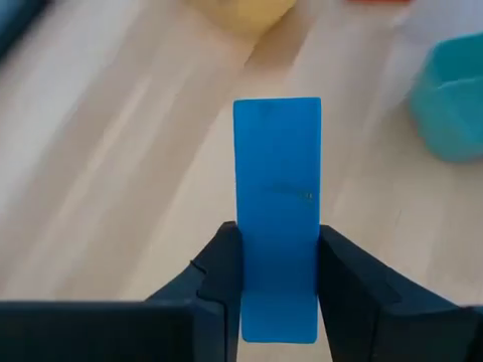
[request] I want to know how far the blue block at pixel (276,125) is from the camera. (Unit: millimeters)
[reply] The blue block at pixel (276,125) sits about 90 mm away.
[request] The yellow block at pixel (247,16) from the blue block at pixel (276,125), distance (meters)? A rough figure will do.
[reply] Around 0.30 m.
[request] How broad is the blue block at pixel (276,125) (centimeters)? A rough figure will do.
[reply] Looks like 2 cm.
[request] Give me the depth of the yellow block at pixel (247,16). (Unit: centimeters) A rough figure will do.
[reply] I'd say 34 cm.
